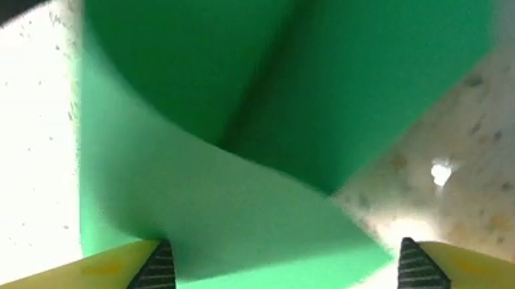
> alignment move for the paper near (x=304, y=13)?
1: right: 0.3cm, up: 3.9cm
2: right: 0.3cm, down: 3.9cm
1
> i need the depth for the paper near (x=304, y=13)
1: 32.5cm
2: 17.9cm
3: 9.8cm
4: 5.4cm
3
